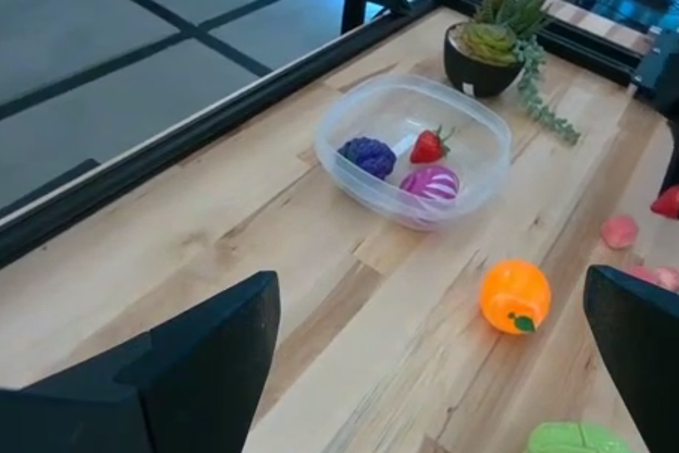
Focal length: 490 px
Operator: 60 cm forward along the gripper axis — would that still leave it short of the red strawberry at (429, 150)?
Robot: nope
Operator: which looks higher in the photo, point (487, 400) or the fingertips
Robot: the fingertips
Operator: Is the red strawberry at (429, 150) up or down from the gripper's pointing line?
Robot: down
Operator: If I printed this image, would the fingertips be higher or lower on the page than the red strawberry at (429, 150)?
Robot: lower
